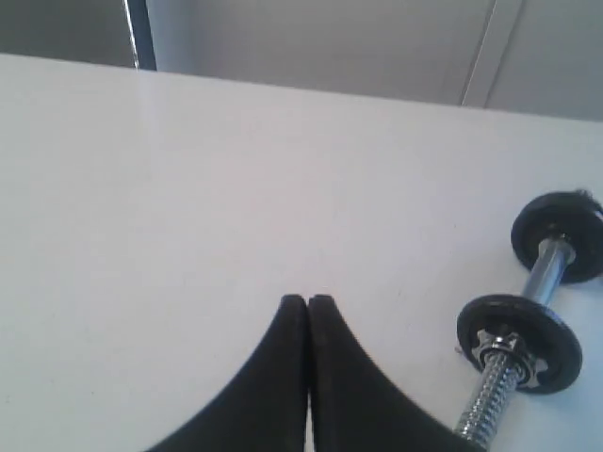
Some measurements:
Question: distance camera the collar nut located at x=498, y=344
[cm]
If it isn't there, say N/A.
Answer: 34.9 cm

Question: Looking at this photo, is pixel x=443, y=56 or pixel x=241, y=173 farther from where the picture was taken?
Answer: pixel x=443, y=56

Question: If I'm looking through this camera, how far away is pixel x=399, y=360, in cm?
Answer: 39.3 cm

